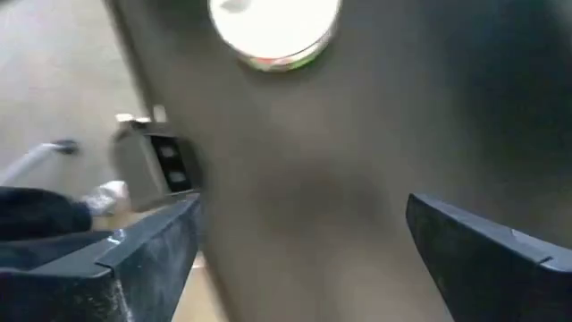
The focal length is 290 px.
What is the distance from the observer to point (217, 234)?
22.7cm

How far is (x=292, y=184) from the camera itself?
8.72 inches

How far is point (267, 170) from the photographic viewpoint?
0.224 m

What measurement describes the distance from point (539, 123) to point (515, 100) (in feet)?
0.075

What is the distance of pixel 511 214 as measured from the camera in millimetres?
203

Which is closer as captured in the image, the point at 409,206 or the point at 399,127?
the point at 409,206

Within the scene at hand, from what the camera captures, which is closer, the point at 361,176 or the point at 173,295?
the point at 173,295

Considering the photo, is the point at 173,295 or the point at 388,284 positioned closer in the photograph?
the point at 173,295

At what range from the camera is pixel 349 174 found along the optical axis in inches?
8.54

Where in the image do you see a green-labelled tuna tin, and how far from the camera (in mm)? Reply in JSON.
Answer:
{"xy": [274, 31], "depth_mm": 200}

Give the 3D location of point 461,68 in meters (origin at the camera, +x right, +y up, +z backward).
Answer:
(0.129, 0.069, -0.211)

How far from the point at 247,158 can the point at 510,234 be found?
179 mm

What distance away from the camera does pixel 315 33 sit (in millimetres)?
198

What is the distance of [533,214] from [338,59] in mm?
177

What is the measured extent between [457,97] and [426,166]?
0.055m

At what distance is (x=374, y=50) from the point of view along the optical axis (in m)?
0.218

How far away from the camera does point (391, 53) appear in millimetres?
217

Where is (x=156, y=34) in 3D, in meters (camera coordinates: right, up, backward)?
(-0.108, 0.106, -0.240)
